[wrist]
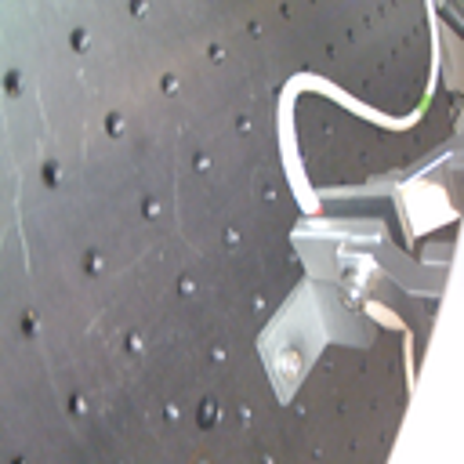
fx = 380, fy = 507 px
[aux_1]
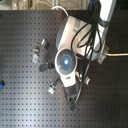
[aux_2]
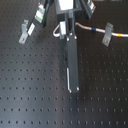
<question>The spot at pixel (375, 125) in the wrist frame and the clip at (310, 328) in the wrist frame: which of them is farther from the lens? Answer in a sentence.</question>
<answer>Of the spot at pixel (375, 125) in the wrist frame and the clip at (310, 328) in the wrist frame, the one sitting further away is the spot at pixel (375, 125) in the wrist frame.</answer>
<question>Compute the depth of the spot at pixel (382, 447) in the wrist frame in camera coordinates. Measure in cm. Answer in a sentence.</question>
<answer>The picture puts the spot at pixel (382, 447) in the wrist frame at a depth of 21.9 centimetres.</answer>
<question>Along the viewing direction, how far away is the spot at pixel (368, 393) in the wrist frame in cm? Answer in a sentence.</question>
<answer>The range from the camera to the spot at pixel (368, 393) in the wrist frame is 20.7 centimetres.</answer>
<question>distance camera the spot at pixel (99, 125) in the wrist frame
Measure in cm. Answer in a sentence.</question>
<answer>The distance from the camera to the spot at pixel (99, 125) in the wrist frame is 11.8 centimetres.</answer>
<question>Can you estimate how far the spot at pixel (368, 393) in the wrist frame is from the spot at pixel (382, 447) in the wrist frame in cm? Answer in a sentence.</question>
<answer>The actual distance between the spot at pixel (382, 447) in the wrist frame and the spot at pixel (368, 393) in the wrist frame is close to 4.0 centimetres.</answer>
